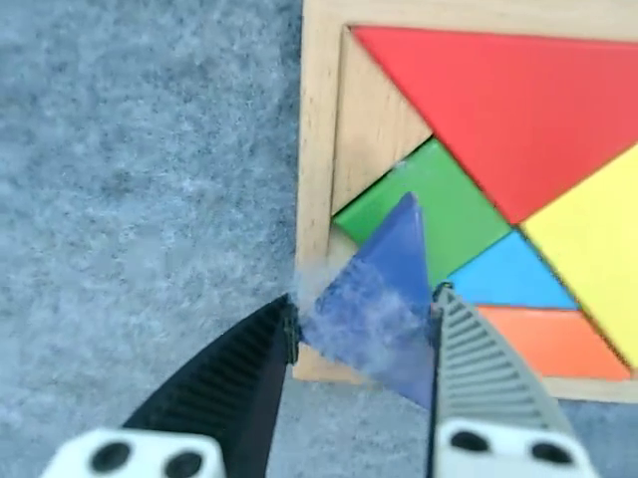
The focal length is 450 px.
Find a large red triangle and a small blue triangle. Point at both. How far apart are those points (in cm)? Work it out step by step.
Large red triangle: at (532, 112), depth ≈ 11.3 cm
Small blue triangle: at (508, 274), depth ≈ 13.0 cm
Difference in the image plane ≈ 4.2 cm
Depth difference = 13.0 − 11.3 = 1.7 cm
Total distance = √(difference in the image plane² + depth difference²) = √(4.2² + 1.7²) = 4.5 cm
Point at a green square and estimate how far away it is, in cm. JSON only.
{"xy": [464, 224], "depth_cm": 12.5}
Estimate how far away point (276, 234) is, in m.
0.137
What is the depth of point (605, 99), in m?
0.111
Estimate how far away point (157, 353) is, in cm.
15.6
